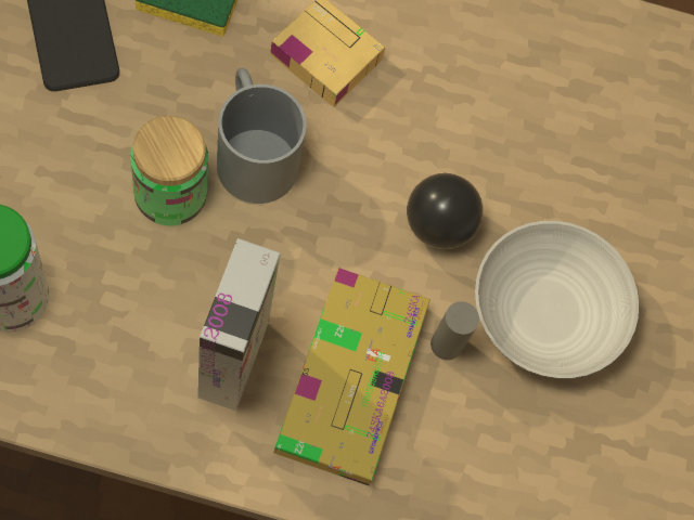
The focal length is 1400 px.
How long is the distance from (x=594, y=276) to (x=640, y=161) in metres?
0.146

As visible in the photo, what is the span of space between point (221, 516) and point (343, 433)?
27.35 inches

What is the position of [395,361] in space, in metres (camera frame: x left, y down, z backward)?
(-0.045, 0.094, -1.290)

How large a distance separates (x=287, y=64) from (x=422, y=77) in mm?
139

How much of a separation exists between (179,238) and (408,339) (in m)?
0.240

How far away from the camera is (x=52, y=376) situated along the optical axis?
1.277 meters

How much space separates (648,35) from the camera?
1.474m

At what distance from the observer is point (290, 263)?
134.1 cm

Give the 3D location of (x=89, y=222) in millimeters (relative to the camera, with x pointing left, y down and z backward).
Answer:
(246, -36, -1334)

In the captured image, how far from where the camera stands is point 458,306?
1.256 meters

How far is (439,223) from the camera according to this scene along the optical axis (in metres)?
1.304

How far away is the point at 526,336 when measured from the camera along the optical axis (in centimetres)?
133.6

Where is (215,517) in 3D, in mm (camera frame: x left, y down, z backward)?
(180, 351, -1905)

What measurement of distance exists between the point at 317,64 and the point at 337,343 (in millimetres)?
290

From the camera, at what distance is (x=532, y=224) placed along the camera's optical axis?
4.376 ft

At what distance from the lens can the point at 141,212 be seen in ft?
4.406

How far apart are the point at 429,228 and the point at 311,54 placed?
0.734 feet

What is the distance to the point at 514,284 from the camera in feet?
4.439
